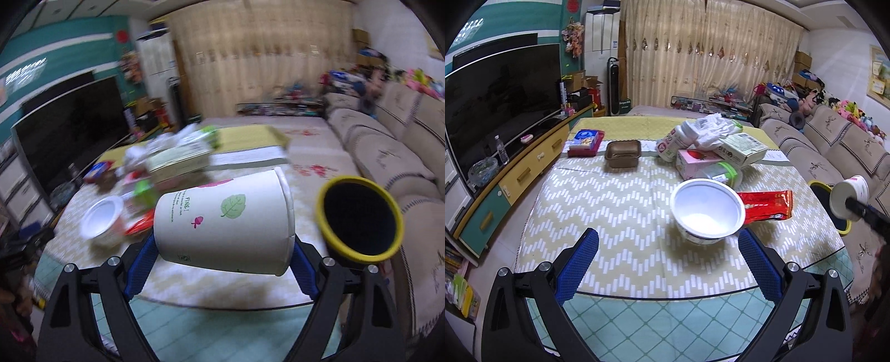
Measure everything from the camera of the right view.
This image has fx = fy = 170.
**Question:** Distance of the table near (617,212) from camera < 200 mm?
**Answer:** nope

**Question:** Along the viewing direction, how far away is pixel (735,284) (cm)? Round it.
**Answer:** around 17 cm

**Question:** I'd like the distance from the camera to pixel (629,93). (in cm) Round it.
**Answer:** around 262 cm

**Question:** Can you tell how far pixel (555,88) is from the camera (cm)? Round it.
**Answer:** around 142 cm

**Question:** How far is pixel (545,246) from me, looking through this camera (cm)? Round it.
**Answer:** around 18 cm

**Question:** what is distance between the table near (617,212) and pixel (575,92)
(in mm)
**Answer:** around 2032 mm

